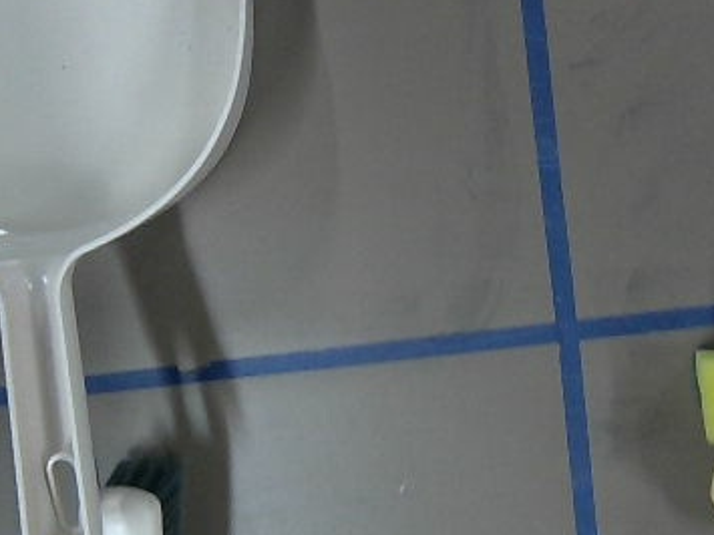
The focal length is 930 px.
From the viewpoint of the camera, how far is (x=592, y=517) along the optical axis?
44.1cm

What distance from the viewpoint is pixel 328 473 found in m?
0.45

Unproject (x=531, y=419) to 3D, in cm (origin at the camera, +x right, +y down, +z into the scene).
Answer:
(8.3, 7.2, 44.0)

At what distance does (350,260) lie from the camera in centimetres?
44.4

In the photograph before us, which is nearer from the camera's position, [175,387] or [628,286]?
[628,286]

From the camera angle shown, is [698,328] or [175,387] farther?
[175,387]

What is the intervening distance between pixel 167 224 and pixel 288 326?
2.99 inches

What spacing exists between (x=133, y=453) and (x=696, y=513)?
276 millimetres

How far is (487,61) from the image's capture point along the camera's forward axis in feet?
1.41

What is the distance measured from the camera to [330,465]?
453 mm

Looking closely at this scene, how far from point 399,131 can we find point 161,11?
4.83 inches

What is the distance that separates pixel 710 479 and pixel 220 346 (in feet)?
0.80

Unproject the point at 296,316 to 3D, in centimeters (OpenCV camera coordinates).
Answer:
(-2.9, 2.4, 44.9)

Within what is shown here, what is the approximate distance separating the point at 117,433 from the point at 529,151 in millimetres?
243

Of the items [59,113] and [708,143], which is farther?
[59,113]

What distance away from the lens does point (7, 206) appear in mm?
457

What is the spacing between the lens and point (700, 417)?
0.43 meters

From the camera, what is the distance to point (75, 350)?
0.40m

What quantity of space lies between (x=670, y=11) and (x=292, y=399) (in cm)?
24.8

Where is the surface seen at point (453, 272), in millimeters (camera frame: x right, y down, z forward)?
(45, 2, 439)

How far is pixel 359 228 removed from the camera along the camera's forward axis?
0.44 metres
